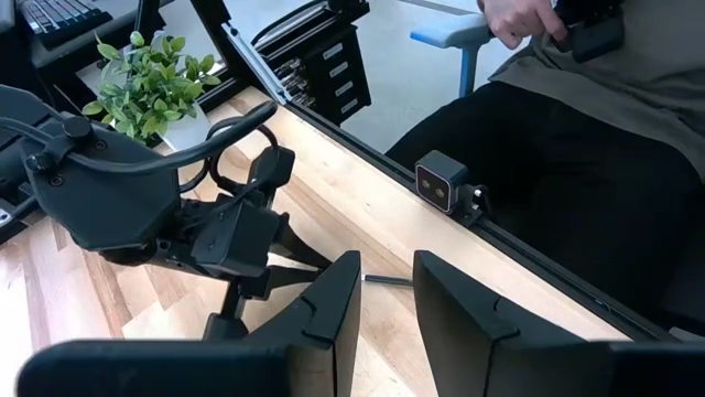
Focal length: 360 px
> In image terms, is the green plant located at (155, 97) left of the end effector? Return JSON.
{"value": true}
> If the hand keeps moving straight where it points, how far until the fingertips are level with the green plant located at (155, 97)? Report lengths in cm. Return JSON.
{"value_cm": 35.0}
